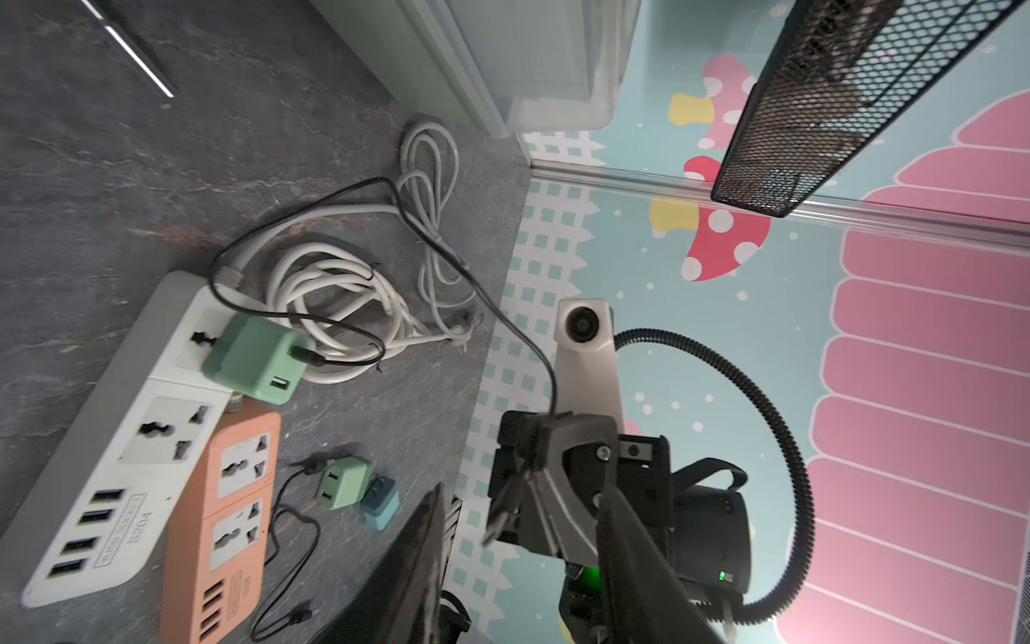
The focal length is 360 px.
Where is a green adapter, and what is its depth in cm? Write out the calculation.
Pixel: (252, 365)
Endpoints: (217, 340), (301, 376)
Apparent size = √((301 - 217)² + (376 - 340)²) = 91 px
Actual size ≈ 5.2 cm
Depth = focal length · actual size / apparent size = 360 · 5.2 / 91 = 20.6 cm
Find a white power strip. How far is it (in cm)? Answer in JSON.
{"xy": [169, 399], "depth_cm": 19.9}
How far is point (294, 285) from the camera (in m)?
0.273
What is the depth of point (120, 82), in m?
0.178
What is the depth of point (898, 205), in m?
0.646
